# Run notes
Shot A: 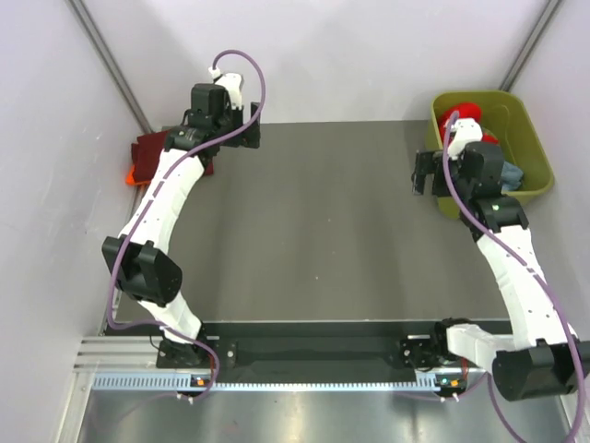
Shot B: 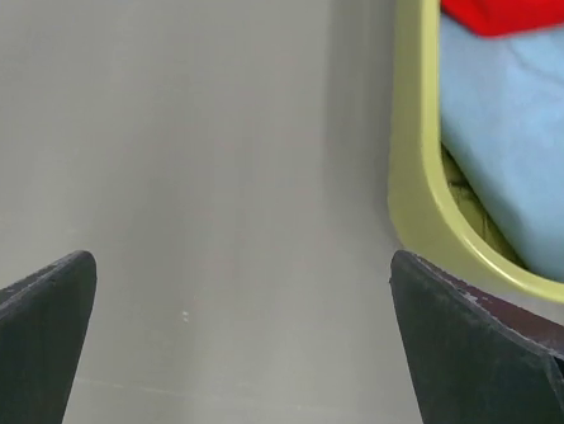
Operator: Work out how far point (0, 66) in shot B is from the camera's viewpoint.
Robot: 16.9 inches
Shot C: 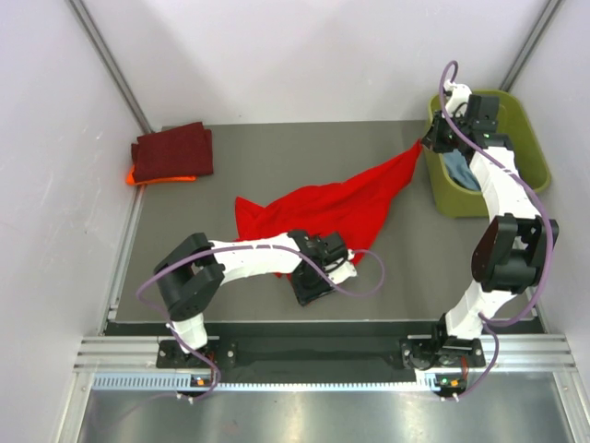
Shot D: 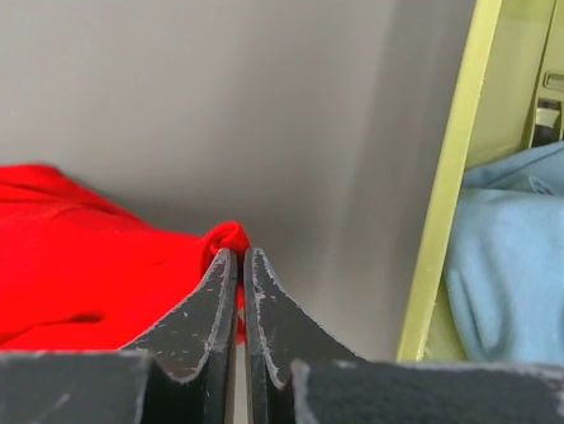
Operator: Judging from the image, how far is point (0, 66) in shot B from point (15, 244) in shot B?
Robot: 6.5 inches
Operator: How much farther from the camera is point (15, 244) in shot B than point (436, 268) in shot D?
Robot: 8.8 inches
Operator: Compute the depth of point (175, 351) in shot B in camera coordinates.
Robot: 15.4 inches
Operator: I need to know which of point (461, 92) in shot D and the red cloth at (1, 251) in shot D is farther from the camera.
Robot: the red cloth at (1, 251) in shot D
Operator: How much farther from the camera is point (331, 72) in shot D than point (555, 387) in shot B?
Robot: 11.1 inches
